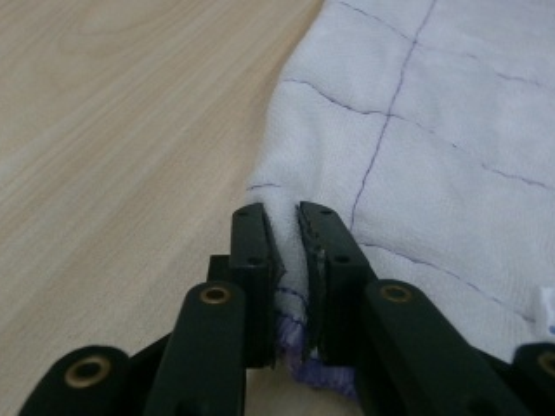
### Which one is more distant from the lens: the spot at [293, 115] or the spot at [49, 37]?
the spot at [49, 37]

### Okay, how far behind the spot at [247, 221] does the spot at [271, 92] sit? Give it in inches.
2.0 in

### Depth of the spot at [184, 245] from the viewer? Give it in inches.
4.5 in

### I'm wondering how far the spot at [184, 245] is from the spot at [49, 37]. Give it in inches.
4.4 in

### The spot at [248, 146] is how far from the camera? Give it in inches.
5.1 in

